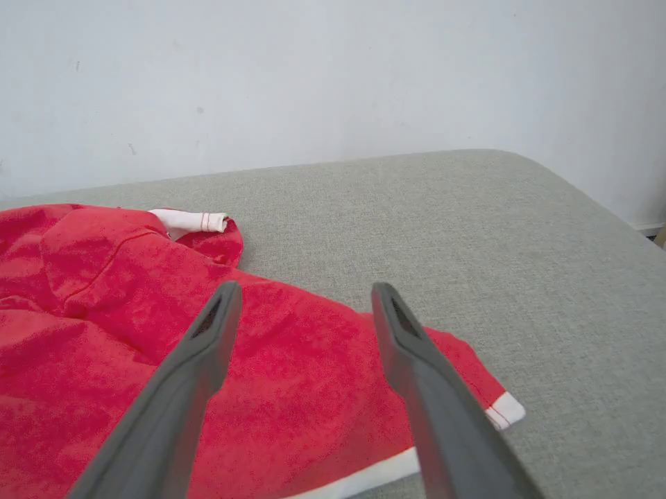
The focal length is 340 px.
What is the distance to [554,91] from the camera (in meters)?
0.558

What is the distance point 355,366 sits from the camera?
16.8 centimetres

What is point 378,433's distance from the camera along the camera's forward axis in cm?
15.8

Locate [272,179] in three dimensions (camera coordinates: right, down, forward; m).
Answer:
(-0.068, -0.078, 0.379)

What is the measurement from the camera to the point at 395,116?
0.550 m

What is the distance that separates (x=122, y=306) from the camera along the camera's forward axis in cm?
20.4

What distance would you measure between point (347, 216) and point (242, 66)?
1.029ft

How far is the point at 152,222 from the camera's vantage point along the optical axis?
219mm

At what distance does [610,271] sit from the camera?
264mm

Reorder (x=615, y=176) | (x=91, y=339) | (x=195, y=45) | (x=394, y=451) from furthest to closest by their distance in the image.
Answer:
(x=615, y=176) → (x=195, y=45) → (x=91, y=339) → (x=394, y=451)

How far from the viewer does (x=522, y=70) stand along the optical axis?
20.82 inches

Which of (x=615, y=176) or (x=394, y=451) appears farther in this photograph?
(x=615, y=176)

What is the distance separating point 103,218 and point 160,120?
0.370 metres

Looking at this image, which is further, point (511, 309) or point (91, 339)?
point (511, 309)

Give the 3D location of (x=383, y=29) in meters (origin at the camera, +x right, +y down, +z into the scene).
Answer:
(0.069, -0.300, 0.468)

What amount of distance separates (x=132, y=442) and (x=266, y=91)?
1.701 ft

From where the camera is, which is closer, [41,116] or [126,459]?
[126,459]

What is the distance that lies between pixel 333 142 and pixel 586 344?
1.466 feet

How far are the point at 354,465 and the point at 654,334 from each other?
0.207 metres

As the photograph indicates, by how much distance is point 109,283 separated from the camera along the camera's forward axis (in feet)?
0.658

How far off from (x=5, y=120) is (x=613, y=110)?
3.197 ft

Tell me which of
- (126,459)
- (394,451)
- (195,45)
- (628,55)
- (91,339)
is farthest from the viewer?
(628,55)

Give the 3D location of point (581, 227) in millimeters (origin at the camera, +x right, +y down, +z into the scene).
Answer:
(216, -19, 311)
